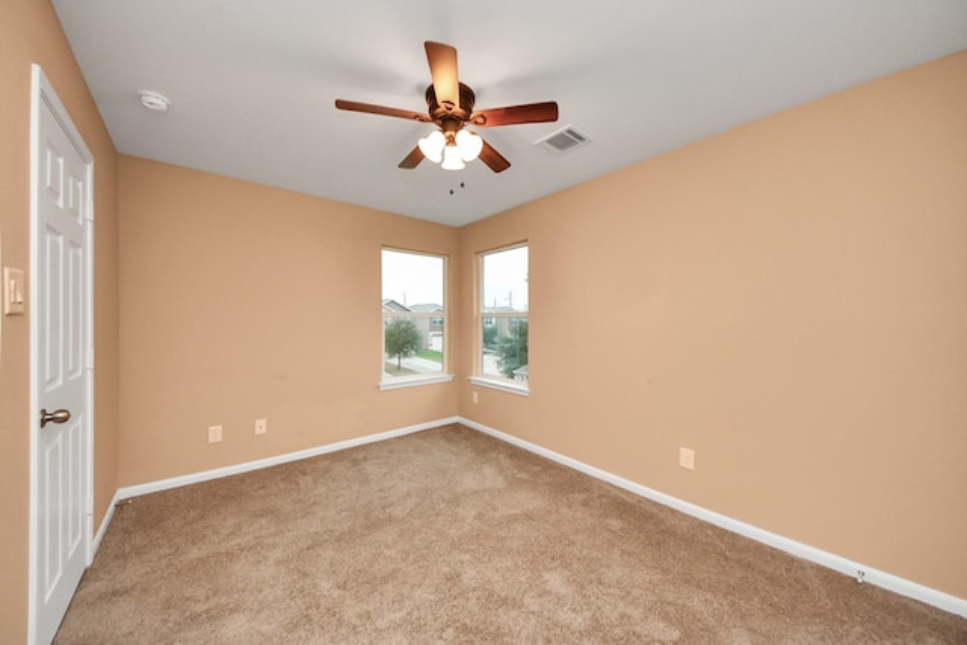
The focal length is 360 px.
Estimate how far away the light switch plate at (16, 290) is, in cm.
112.6
